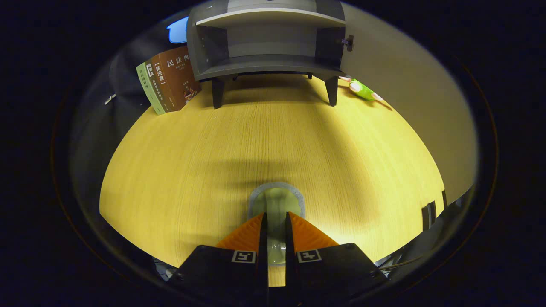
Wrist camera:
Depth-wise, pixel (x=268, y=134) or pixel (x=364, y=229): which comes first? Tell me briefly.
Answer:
Looking at pixel (x=268, y=134) and pixel (x=364, y=229), the camera sits closer to pixel (x=364, y=229).
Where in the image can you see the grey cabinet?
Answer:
(x=264, y=64)
